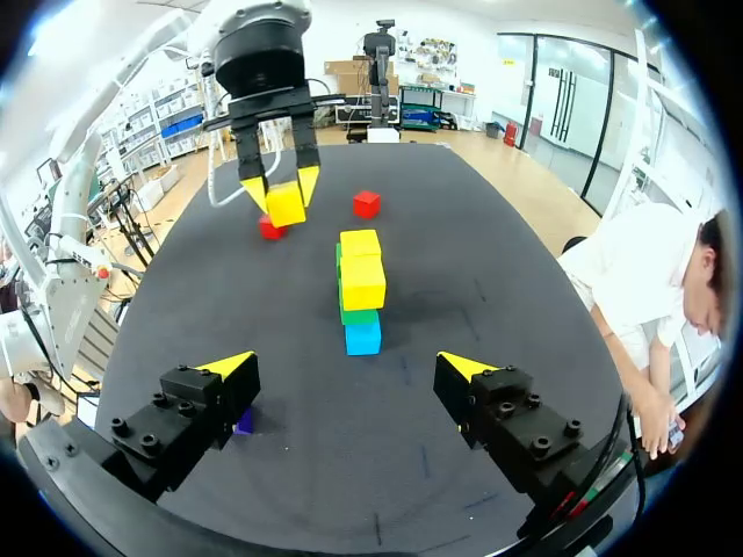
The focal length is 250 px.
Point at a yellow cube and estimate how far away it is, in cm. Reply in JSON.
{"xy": [362, 272], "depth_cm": 17.5}
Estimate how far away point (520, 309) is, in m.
0.244
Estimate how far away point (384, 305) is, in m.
0.259
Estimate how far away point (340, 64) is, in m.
2.538
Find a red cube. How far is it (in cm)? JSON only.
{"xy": [367, 203], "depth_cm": 35.4}
